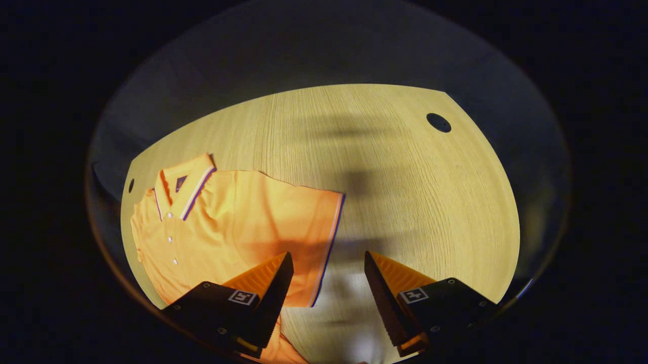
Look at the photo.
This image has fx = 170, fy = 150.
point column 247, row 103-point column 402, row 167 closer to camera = point column 402, row 167
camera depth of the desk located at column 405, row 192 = 18.5 cm
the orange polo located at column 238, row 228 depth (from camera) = 17.3 cm
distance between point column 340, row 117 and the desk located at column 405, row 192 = 16.7 cm
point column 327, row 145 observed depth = 22.0 cm
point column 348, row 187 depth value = 19.3 cm
